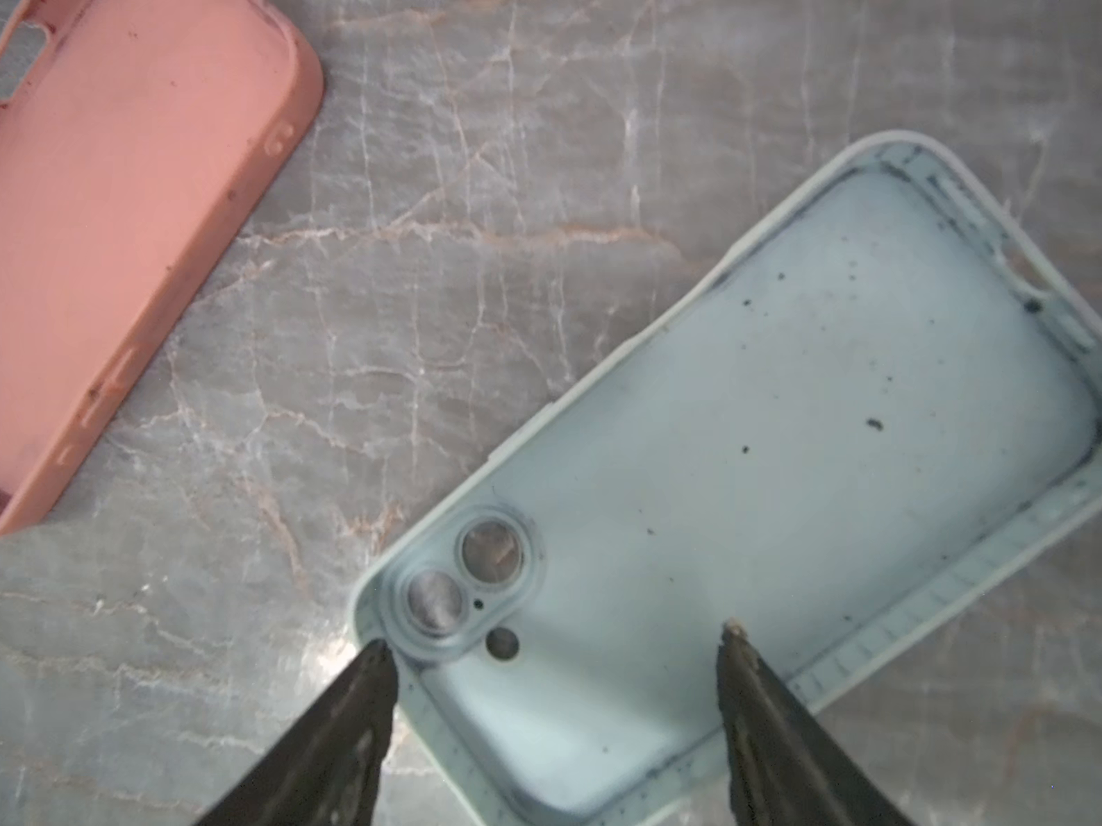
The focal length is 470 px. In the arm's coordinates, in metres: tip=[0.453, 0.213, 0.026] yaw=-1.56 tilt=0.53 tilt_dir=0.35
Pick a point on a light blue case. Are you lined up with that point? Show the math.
Light blue case: pixel (880, 409)
Where the gripper would land: (558, 637)
Offset right in the picture ≈ 0.067 m
Offset up in the picture ≈ 0.048 m
Picture right, in the arm's axes = (cos(yaw), sin(yaw)) = (cos(-1.56), sin(-1.56)) = (0.011, -1.000)
Picture up, in the arm's axes = (-sin(yaw), cos(yaw)) = (1.000, 0.011)
Move = offset right × picture right + offset up × picture up = 0.067 × (0.011, -1.000) + 0.048 × (1.000, 0.011) = (0.049, -0.066) m
Goal = tip + move = (0.453, 0.213) + (0.049, -0.066) = (0.502, 0.147) m
Distance to move = √(0.049² + (-0.066)²) = 0.082 m
Lined up (within 0.02 m)? 0.082 ≥ 0.02, so no
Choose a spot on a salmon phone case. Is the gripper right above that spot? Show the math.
Salmon phone case: pixel (84, 189)
Where the gripper would land: (558, 637)
Offset right in the picture ≈ -0.126 m
Offset up in the picture ≈ 0.103 m
Picture right, in the arm's axes = (cos(yaw), sin(yaw)) = (cos(-1.56), sin(-1.56)) = (0.011, -1.000)
Picture up, in the arm's axes = (-sin(yaw), cos(yaw)) = (1.000, 0.011)
Move = offset right × picture right + offset up × picture up = -0.126 × (0.011, -1.000) + 0.103 × (1.000, 0.011) = (0.102, 0.127) m
Goal = tip + move = (0.453, 0.213) + (0.102, 0.127) = (0.555, 0.340) m
Distance to move = √(0.102² + 0.127²) = 0.163 m
Lined up (within 0.02 m)? 0.163 ≥ 0.02, so no
